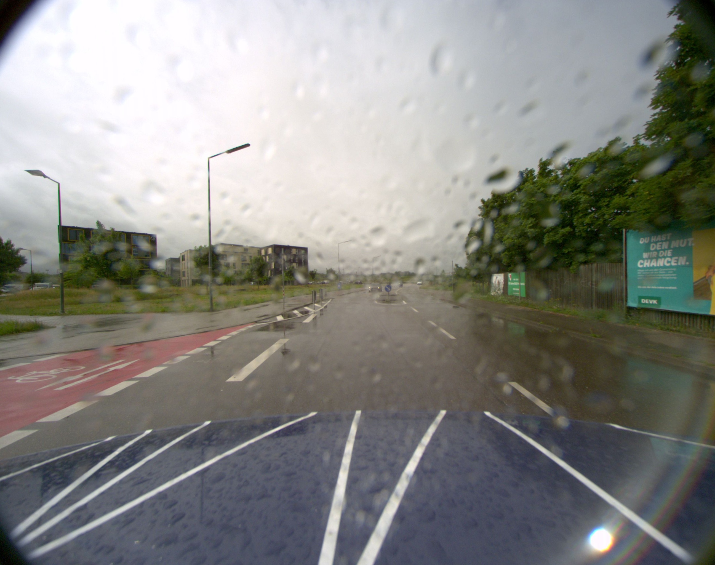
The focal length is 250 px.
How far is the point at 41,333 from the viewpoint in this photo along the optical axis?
940cm

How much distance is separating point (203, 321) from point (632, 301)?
1597 centimetres

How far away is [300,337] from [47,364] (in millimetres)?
5763

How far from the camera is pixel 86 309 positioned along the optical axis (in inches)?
662

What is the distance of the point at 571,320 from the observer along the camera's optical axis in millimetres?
9437

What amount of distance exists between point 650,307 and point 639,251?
174 cm

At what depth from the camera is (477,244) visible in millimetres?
21724

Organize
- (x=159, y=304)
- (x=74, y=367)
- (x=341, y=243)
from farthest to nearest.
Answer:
(x=341, y=243) > (x=159, y=304) > (x=74, y=367)

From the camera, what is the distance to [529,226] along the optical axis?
11560mm

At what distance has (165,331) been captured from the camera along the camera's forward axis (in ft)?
29.8

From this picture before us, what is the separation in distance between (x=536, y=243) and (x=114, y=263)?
31.5m

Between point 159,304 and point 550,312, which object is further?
point 159,304

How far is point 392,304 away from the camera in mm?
18251

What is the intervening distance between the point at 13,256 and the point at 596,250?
67558 mm

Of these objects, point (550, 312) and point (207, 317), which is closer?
point (550, 312)

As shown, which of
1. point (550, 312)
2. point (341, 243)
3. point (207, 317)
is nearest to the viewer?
point (550, 312)

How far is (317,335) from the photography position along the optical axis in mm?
8010

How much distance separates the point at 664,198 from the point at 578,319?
492 centimetres

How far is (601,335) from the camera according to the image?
22.9ft

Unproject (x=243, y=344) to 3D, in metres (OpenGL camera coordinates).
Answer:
(-3.20, -1.65, -7.00)

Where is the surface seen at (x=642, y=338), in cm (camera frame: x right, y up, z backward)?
(738, -138, -653)

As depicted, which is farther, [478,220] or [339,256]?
[339,256]

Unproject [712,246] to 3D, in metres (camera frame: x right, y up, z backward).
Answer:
(8.50, 0.94, -6.04)
